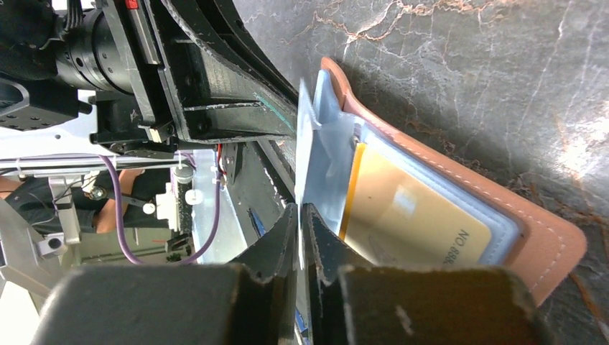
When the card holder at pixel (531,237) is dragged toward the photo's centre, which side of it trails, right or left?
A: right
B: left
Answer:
A
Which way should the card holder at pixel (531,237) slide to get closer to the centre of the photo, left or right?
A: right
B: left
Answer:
B
